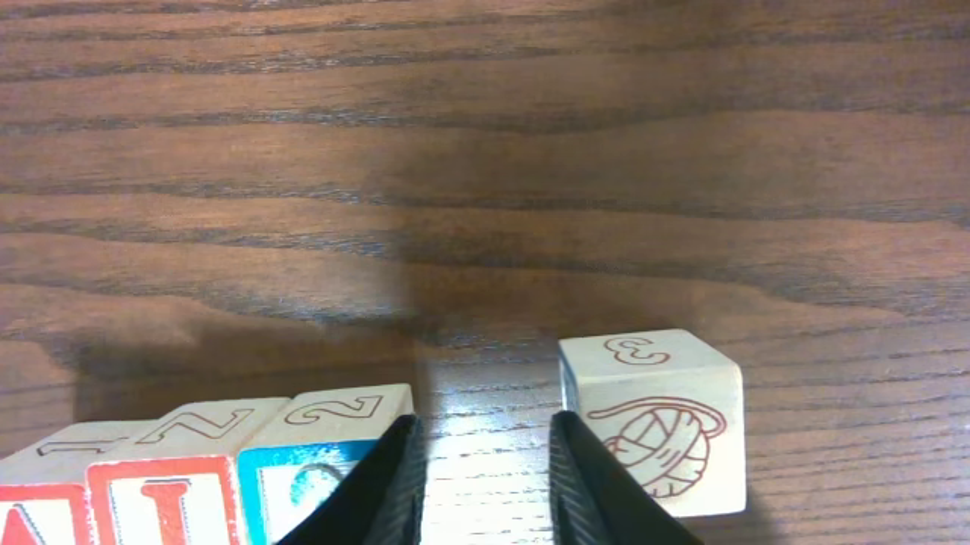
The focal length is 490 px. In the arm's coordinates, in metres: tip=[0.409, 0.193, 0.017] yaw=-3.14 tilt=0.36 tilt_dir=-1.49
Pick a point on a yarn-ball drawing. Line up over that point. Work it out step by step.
Yarn-ball drawing: pixel (652, 417)
Going straight down, the gripper lands at: (483, 403)
Gap right in the image ~ 0.033 m
Gap up in the image ~ 0.008 m, ignoring height (the point only appears below the landing spot because of the viewpoint)
Image right, in the arm's axes = (cos(yaw), sin(yaw)) = (cos(-3.14), sin(-3.14)) = (-1.000, -0.002)
Image up, in the arm's axes = (-sin(yaw), cos(yaw)) = (0.002, -1.000)
Move = gap right * image right + gap up * image up = 0.033 * (-1.000, -0.002) + 0.008 * (0.002, -1.000) = (-0.033, -0.008) m
Goal = tip + move = (0.409, 0.193) + (-0.033, -0.008) = (0.376, 0.185) m
Length of the move = sqrt((-0.033)**2 + (-0.008)**2) = 0.034 m
Lined up already (within 0.02 m)? 0.034 >= 0.02, so no
